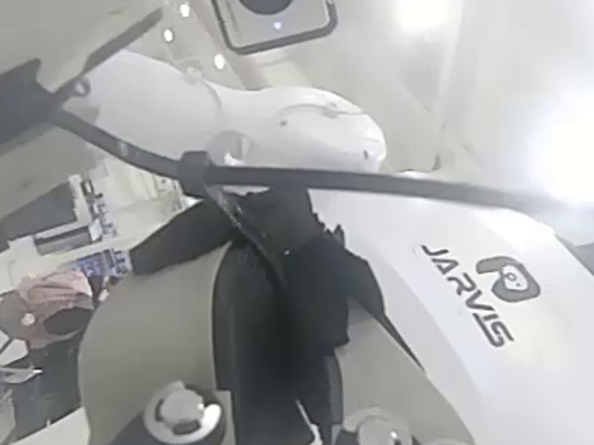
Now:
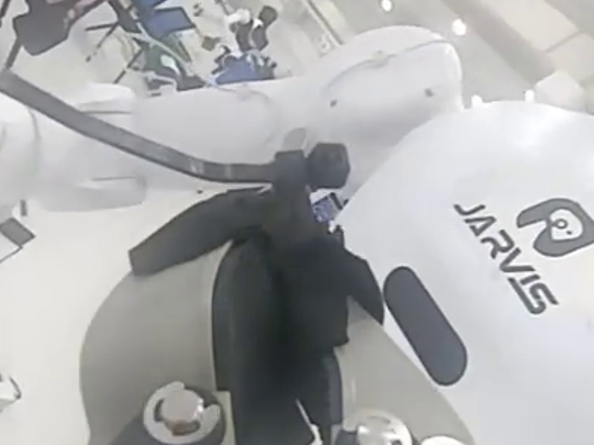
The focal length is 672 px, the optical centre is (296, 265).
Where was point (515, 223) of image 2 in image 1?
[475, 269]
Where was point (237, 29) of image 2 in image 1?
hidden
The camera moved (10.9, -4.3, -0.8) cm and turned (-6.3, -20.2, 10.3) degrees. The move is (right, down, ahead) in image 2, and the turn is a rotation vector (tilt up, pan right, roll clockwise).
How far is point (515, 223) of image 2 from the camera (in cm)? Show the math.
Match in image 1: (475, 269)
Lens distortion: small
With the camera's turn undone = (475, 269) rotated by (6.3, 20.2, -10.3) degrees = (760, 126)
Parallax in x = 760 − 515 = 245 px
Pixels from centre = 760 − 296 = 464 px
Depth = (focal length × move right − pixels from centre × move ahead) / parallax = (672 × 10.9 − 464 × (-0.8)) / 245 = (7324.8 − (-371.2)) / 245 = 7696 / 245 = 31.4 cm
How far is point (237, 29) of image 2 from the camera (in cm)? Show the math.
Match in image 1: hidden, so can't triangulate
Estimated depth ≈ 518.2 cm
